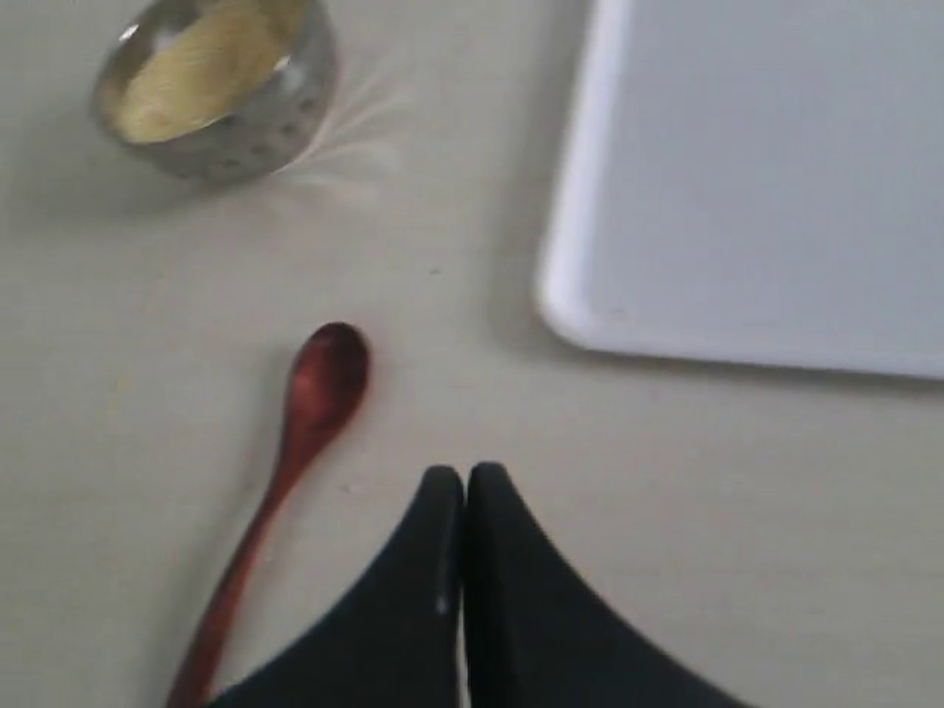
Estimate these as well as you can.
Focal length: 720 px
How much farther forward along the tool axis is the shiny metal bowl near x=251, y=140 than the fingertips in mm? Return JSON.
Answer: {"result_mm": 274}
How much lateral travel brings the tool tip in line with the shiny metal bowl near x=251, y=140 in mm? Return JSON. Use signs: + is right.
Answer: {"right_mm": -105}
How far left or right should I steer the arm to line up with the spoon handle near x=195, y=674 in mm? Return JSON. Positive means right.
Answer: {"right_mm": -103}
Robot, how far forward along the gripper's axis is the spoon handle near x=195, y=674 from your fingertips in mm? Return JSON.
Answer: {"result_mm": 116}
